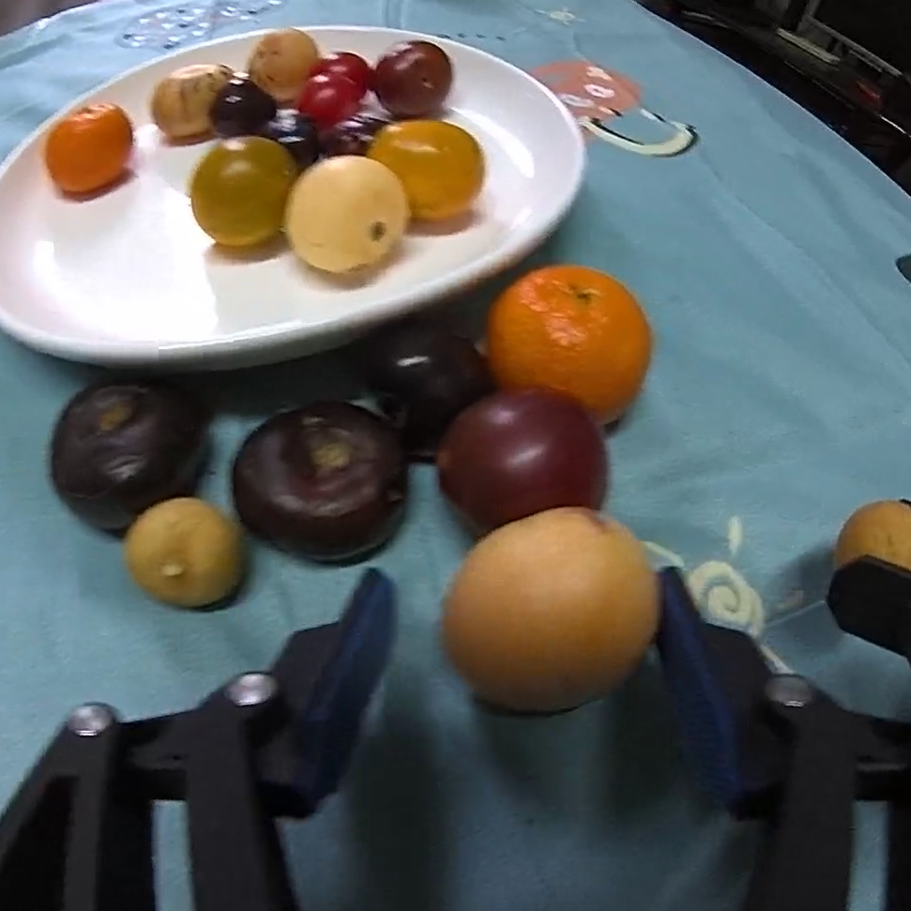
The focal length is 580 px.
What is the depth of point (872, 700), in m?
0.124
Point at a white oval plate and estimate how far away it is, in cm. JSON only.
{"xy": [88, 278], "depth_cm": 16.2}
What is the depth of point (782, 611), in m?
0.140
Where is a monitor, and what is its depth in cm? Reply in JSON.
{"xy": [886, 10], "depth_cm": 87.6}
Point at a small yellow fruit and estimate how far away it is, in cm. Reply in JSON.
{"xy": [184, 552], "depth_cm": 10.6}
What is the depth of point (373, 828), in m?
0.096
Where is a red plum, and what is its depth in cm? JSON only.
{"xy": [522, 458], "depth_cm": 11.9}
